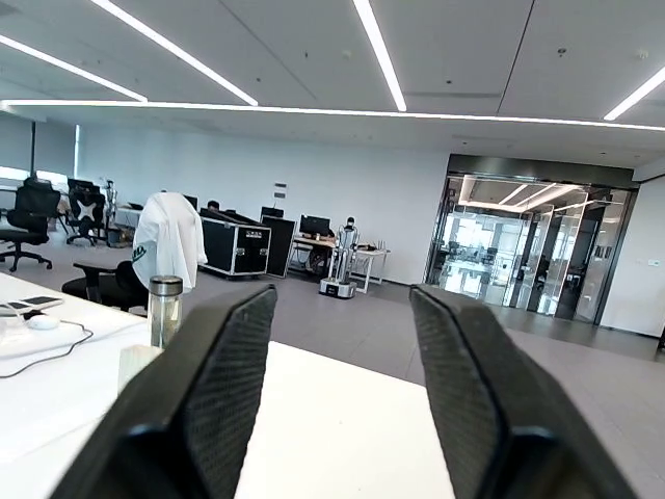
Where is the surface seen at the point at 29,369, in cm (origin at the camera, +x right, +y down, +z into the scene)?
(-59.4, 18.6, 59.6)

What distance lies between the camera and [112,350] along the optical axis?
0.72m

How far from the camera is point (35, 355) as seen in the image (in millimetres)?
651

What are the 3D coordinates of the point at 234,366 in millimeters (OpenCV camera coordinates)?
(-23, 21, 69)

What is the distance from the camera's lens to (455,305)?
7.1cm

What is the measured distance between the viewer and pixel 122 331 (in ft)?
2.69

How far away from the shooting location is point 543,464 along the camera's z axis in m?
0.05

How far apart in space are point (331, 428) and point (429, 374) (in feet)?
1.81

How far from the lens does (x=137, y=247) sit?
181.3cm

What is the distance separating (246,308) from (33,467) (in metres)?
0.54

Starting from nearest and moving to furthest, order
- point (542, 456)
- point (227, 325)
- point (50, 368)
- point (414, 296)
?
point (542, 456) → point (227, 325) → point (414, 296) → point (50, 368)

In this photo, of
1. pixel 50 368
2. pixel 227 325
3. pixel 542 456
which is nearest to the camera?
pixel 542 456

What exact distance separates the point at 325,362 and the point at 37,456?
55.0 cm

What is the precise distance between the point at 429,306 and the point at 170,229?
202.9cm

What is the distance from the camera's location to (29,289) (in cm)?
99.3

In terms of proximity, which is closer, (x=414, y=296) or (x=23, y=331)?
(x=414, y=296)

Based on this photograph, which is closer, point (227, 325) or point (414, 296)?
point (227, 325)

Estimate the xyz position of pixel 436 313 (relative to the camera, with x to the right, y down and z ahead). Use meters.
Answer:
(0.023, 0.010, 0.075)

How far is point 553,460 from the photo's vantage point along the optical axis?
4.6cm

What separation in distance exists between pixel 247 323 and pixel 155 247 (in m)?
2.02

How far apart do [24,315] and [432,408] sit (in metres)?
1.12

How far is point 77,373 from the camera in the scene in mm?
613

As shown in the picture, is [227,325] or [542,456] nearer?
[542,456]
